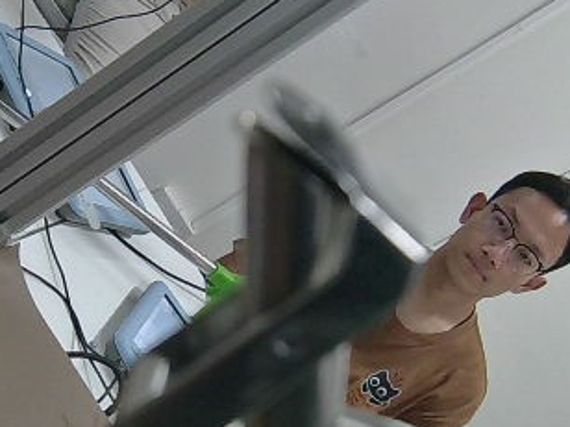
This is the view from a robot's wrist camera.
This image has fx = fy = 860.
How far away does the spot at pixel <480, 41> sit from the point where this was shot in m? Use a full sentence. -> The range from the camera to the spot at pixel <480, 41> is 2.448m.
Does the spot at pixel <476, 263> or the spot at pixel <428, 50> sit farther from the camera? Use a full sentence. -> Comparing how far the spot at pixel <476, 263> and the spot at pixel <428, 50> are from the camera, the farther is the spot at pixel <428, 50>.
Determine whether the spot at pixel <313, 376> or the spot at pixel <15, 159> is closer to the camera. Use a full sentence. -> From the camera's viewpoint, the closer of the spot at pixel <313, 376> and the spot at pixel <15, 159> is the spot at pixel <313, 376>.
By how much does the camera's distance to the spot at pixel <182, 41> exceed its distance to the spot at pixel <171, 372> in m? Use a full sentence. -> The depth offset of the spot at pixel <182, 41> relative to the spot at pixel <171, 372> is 0.435m.
